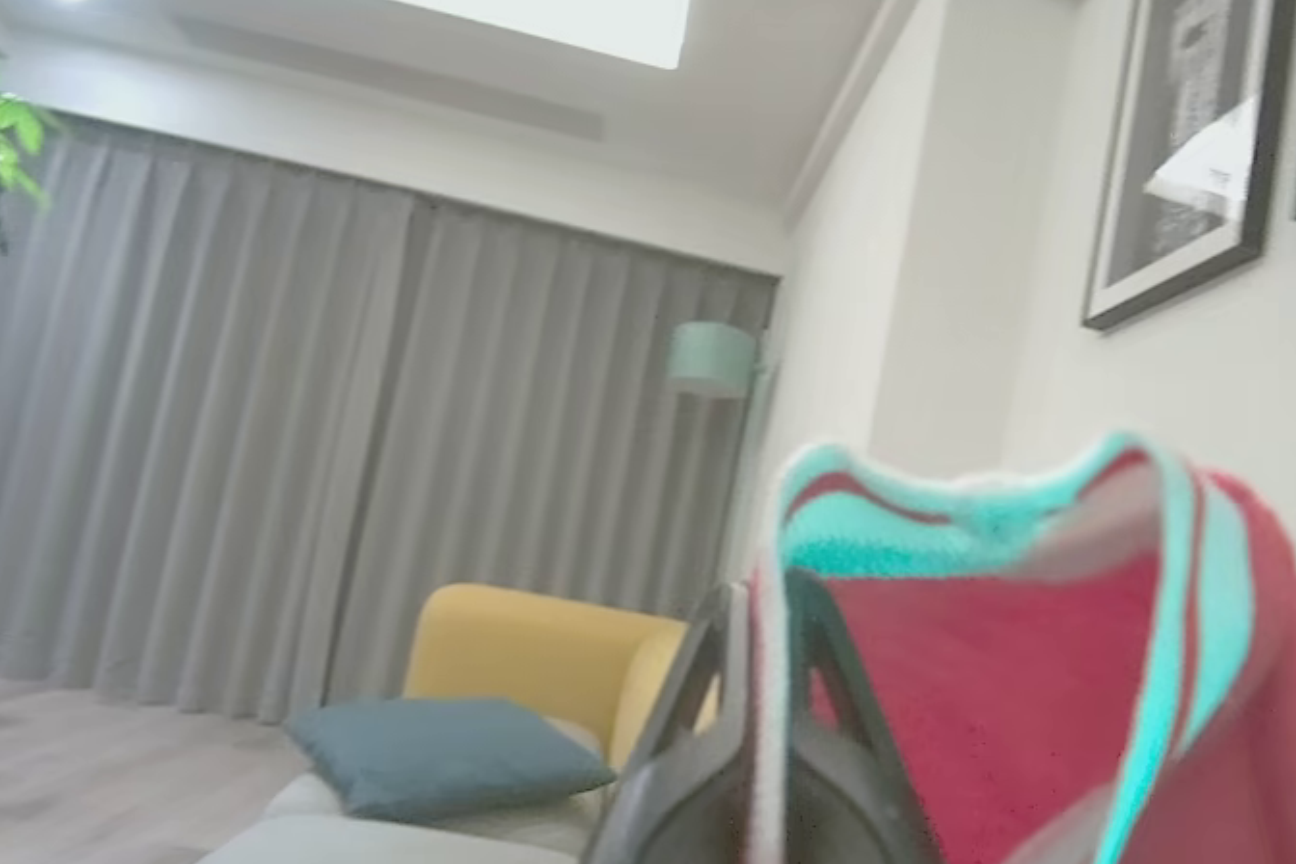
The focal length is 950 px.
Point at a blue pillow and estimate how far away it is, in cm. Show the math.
Position in the image: (423, 758)
Edges: (314, 763), (597, 757)
Size in pixels = √((597 − 314)² + (763 − 757)²) = 283 px
Physical size ≈ 47.5 cm
Distance = focal length × physical size ÷ size in pixels = 950 × 47.5 ÷ 283 = 159.5 cm
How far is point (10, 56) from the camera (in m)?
3.350
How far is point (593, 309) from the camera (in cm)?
375.0
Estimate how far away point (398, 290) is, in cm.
362.4
